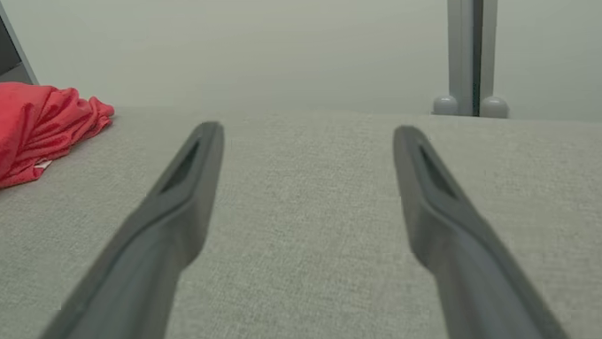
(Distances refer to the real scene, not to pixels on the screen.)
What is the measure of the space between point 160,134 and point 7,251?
0.568 feet

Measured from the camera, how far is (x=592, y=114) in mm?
581

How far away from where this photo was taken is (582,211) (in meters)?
0.26

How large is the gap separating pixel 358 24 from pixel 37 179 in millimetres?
468

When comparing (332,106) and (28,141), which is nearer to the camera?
(28,141)

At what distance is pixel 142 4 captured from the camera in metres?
0.78

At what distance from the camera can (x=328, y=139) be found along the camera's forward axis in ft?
1.26

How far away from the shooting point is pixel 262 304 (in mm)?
242

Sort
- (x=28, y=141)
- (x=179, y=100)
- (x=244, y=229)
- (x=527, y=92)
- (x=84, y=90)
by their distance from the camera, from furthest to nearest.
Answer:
1. (x=84, y=90)
2. (x=179, y=100)
3. (x=527, y=92)
4. (x=28, y=141)
5. (x=244, y=229)

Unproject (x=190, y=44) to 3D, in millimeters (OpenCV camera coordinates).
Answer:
(-208, -235, 794)

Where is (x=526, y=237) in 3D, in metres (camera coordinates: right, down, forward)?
(0.127, 0.038, 0.246)

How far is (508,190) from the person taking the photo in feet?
0.92

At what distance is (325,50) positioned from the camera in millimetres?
688

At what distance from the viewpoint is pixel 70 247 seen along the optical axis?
0.31 metres

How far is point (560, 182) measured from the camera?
0.928ft

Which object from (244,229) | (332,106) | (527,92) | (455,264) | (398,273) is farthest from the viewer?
(332,106)

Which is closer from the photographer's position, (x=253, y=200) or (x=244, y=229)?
(x=244, y=229)

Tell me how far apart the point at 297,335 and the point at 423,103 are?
0.53 m

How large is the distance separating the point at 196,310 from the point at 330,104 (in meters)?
0.54

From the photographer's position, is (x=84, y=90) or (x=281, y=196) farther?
(x=84, y=90)

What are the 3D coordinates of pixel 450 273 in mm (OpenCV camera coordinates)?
(25, 18, 76)

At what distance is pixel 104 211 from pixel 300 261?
0.561ft

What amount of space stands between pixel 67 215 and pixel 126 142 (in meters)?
0.12
